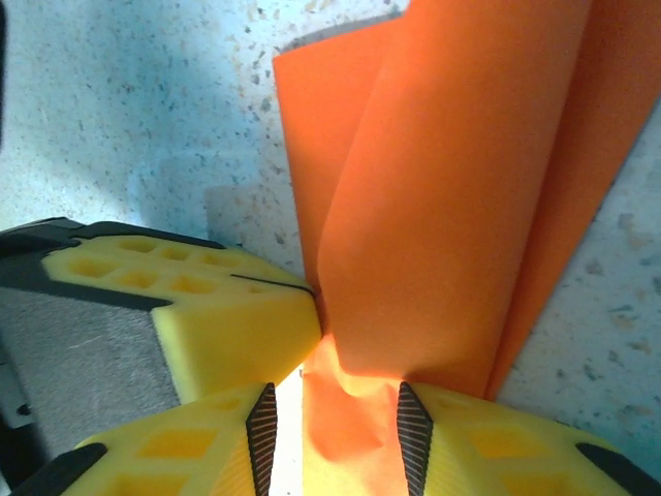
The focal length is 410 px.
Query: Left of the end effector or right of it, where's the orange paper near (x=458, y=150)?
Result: right
